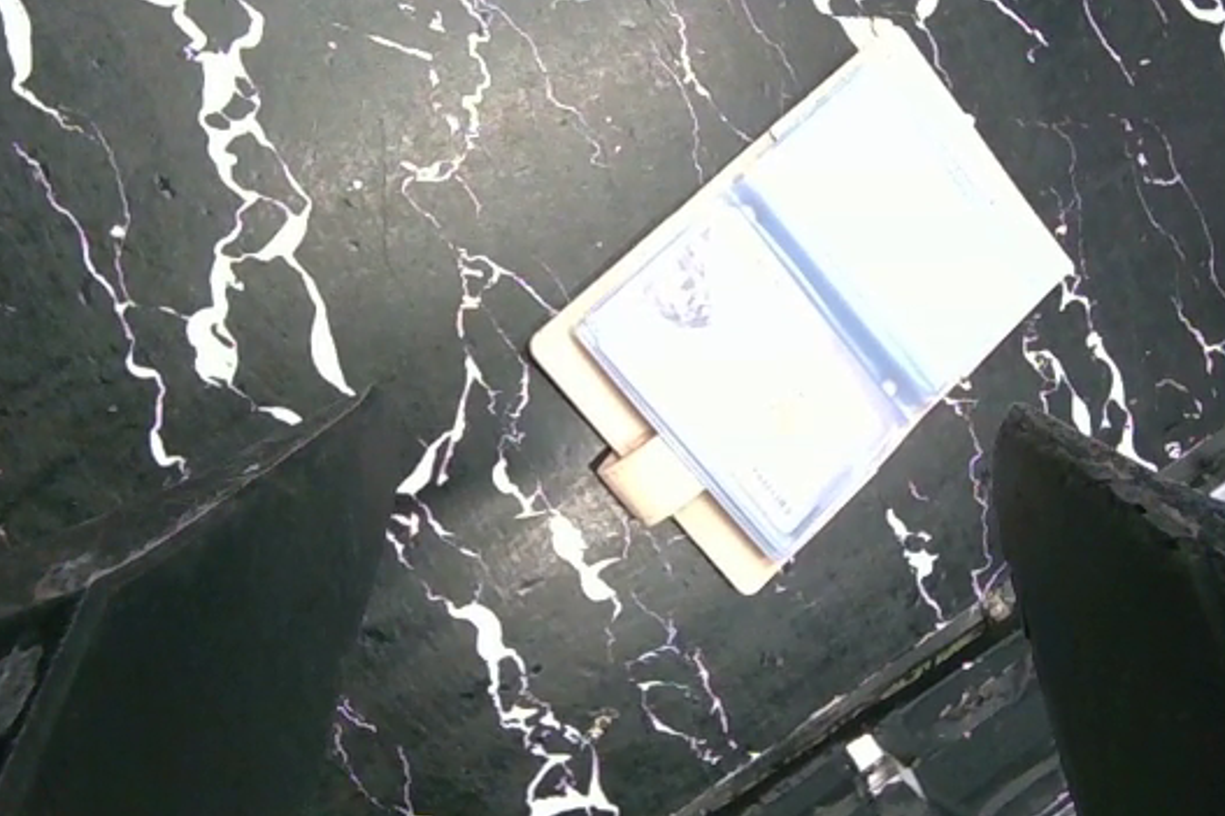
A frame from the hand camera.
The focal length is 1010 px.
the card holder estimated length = 0.166 m
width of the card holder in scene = 0.100 m
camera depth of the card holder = 0.310 m
